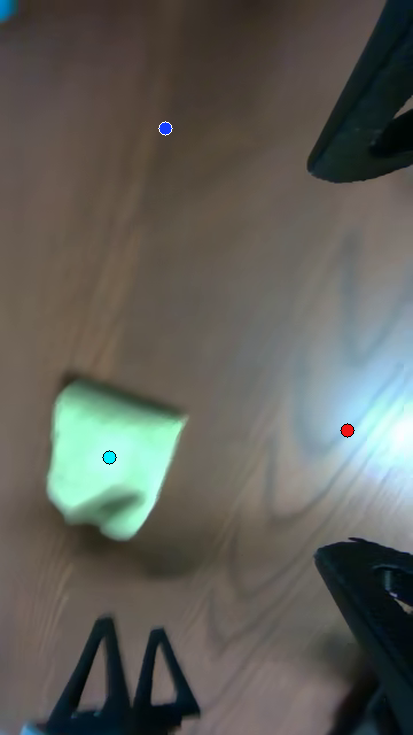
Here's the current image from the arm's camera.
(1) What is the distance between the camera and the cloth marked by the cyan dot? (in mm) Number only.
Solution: 382
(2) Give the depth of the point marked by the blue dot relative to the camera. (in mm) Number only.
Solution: 313
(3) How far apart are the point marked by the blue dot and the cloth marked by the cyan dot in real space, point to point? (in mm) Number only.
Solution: 310
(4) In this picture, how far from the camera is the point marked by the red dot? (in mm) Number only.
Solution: 344
